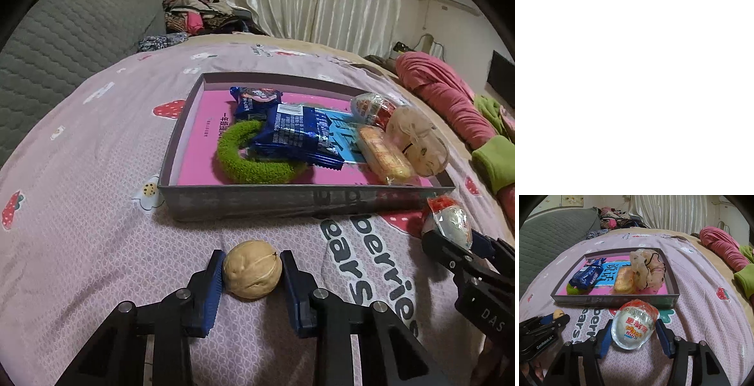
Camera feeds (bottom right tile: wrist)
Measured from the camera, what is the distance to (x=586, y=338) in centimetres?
12.1

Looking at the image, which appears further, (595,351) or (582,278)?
(582,278)

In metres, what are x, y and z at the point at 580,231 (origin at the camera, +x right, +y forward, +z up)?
(-0.675, 0.728, 0.817)

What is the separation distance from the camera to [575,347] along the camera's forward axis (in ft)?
0.199

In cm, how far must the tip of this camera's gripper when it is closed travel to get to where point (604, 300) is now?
7.0

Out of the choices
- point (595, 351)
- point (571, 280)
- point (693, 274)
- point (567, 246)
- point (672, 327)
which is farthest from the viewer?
point (567, 246)

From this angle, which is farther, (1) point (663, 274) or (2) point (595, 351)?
(1) point (663, 274)

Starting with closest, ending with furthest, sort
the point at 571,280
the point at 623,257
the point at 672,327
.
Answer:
the point at 672,327 < the point at 571,280 < the point at 623,257

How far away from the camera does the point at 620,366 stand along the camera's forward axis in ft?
0.297

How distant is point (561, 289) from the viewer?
19.9cm

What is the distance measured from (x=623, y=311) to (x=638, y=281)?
6.4 centimetres

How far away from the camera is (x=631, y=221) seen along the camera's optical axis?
1294 millimetres

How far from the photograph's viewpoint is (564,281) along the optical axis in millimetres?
215

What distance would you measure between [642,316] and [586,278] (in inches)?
5.80

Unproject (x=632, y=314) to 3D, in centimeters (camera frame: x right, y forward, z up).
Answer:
(-0.3, 10.1, -1.9)

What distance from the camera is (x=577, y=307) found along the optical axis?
173 millimetres

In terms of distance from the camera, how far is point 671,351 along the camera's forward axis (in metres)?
0.062

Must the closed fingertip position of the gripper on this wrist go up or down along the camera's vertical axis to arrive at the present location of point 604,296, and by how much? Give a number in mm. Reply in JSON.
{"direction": "up", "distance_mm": 39}

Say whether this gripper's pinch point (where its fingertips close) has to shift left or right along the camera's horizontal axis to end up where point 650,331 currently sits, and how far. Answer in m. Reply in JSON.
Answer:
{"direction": "right", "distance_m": 0.018}

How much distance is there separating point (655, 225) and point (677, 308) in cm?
255.2

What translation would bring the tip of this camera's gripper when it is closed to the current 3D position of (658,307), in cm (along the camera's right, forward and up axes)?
(4.0, 2.9, 1.9)

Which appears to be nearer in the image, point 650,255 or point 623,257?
point 650,255

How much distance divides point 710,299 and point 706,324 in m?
0.071

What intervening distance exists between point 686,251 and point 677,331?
39.3cm

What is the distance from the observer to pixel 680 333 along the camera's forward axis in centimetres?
12.1

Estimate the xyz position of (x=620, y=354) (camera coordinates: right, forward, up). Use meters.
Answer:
(-0.020, 0.103, -0.076)

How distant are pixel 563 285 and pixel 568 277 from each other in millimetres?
36
